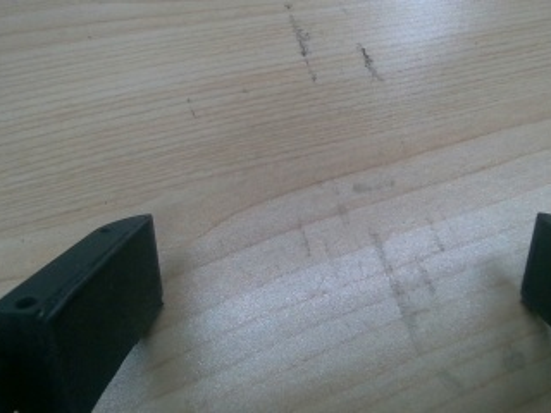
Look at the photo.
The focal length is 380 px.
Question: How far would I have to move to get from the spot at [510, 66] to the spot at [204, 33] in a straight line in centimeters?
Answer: 11.3 centimetres

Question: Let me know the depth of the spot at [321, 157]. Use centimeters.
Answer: 11.6 centimetres

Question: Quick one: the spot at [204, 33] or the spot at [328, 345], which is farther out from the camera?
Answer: The spot at [204, 33]

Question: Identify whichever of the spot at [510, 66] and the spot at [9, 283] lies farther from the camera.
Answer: The spot at [510, 66]

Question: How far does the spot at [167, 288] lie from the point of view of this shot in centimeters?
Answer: 10.1 centimetres

